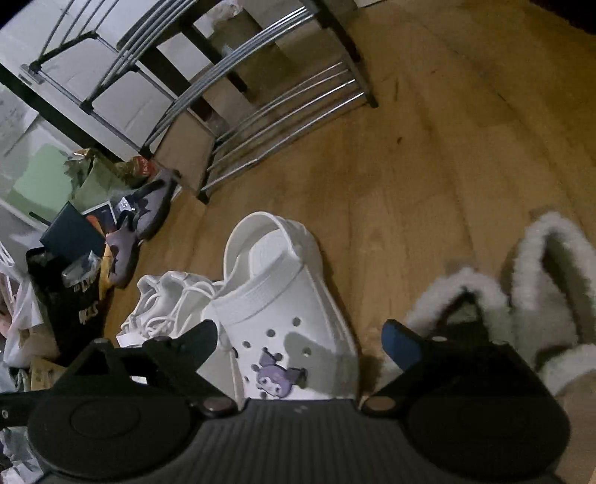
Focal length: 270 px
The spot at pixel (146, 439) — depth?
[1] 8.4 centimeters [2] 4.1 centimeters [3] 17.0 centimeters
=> 2
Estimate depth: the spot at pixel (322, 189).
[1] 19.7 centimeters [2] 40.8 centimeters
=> 2
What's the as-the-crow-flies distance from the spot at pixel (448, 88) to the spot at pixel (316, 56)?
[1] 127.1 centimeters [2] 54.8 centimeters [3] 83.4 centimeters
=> 2
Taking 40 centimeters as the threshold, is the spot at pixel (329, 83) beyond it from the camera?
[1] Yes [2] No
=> 1
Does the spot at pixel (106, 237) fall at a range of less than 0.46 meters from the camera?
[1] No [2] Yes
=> 1
